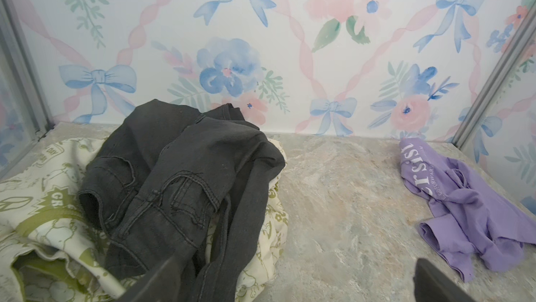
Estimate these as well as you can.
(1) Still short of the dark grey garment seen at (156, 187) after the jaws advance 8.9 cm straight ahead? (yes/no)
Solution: Yes
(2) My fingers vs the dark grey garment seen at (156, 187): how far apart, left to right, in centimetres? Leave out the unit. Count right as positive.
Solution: -16.8
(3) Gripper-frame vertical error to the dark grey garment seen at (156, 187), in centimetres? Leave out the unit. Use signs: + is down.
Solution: 10.5
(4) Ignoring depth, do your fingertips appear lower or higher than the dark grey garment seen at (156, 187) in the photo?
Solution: Lower
